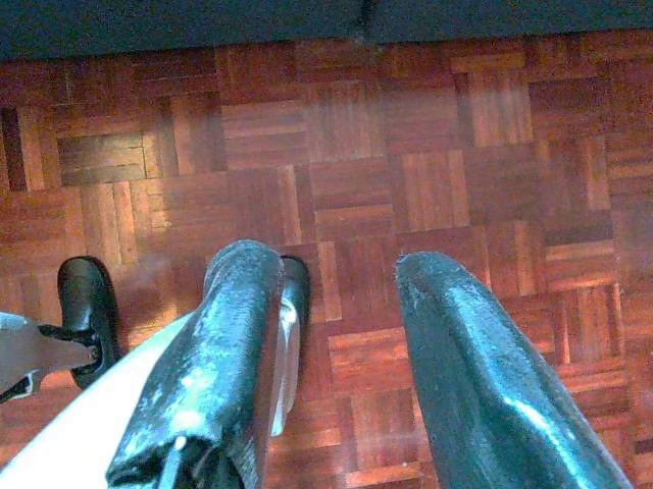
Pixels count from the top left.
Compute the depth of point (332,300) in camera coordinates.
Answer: 67.1 cm
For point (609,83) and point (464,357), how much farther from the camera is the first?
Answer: 61.2 cm
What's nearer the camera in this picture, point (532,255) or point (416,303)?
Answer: Point (416,303)
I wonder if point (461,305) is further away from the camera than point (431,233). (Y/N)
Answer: N
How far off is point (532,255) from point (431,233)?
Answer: 18.0 cm
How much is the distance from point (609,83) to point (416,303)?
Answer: 79.6 cm
